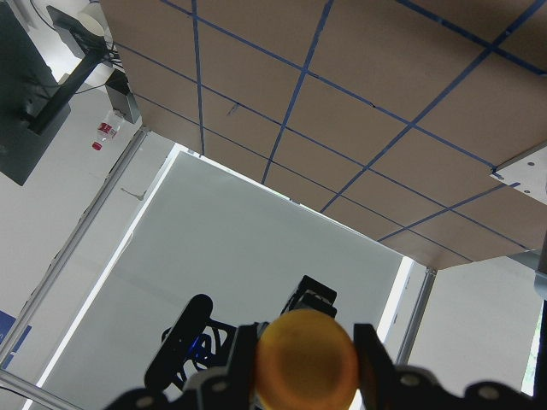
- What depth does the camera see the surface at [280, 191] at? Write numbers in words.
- five feet
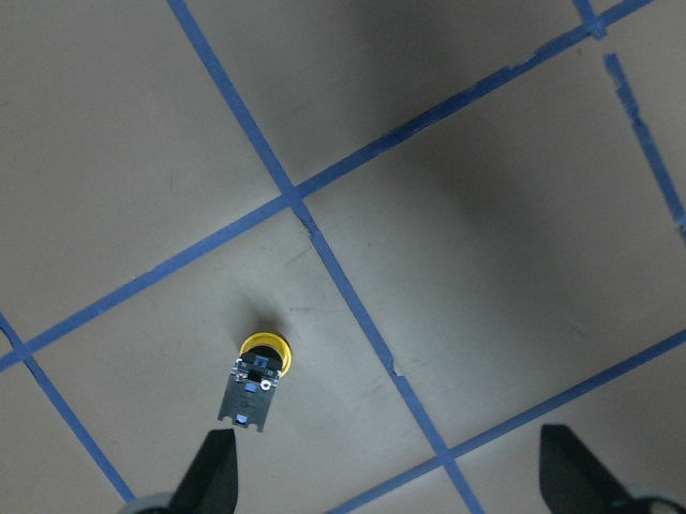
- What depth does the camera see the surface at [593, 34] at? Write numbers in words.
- one foot
